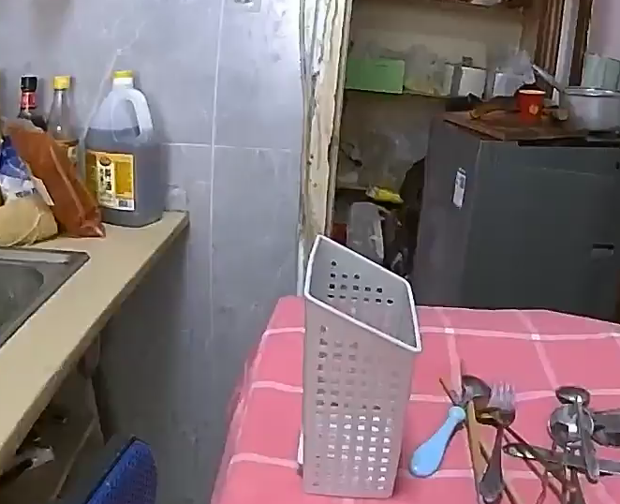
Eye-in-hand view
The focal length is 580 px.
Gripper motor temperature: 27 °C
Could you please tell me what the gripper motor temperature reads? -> The gripper motor temperature reads 27 °C.
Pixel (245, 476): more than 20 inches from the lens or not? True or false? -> False
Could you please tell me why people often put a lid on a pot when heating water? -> A lid keeps heat in, so the water boils sooner.
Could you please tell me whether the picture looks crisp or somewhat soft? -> The picture looks somewhat soft, with fine details smeared.
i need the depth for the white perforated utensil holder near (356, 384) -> Approximately 15.5 inches
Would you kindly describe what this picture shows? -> It shows a kitchen area with a checked cloth on a table, a perforated holder and some cutlery on it, and a counter with bottles to the left.
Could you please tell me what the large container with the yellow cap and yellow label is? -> A large plastic jug of dark liquid
